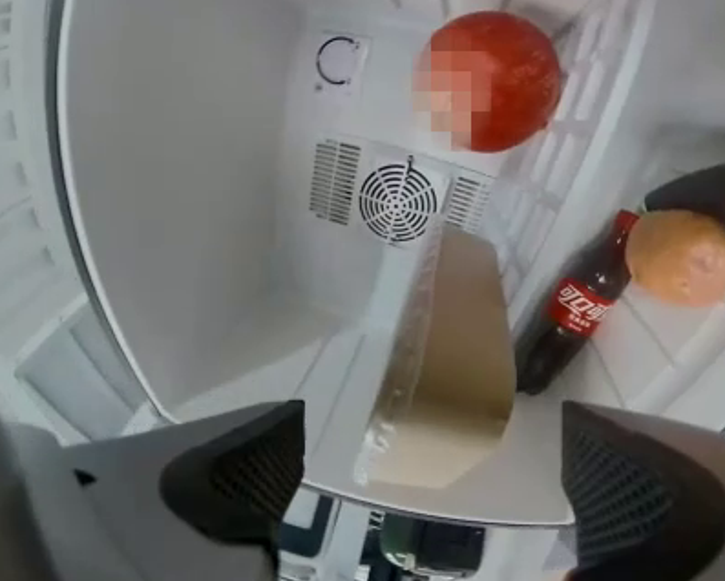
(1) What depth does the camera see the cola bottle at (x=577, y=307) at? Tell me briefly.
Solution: In camera coordinates, the cola bottle at (x=577, y=307) has a depth of 21.7 centimeters.
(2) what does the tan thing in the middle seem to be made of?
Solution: probably cardboard
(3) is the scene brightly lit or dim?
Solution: brightly lit
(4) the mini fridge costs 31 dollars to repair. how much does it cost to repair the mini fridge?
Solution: it costs 31 dollars to repair.
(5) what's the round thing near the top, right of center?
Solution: it looks like a round red fruit, with part of it pixelated.
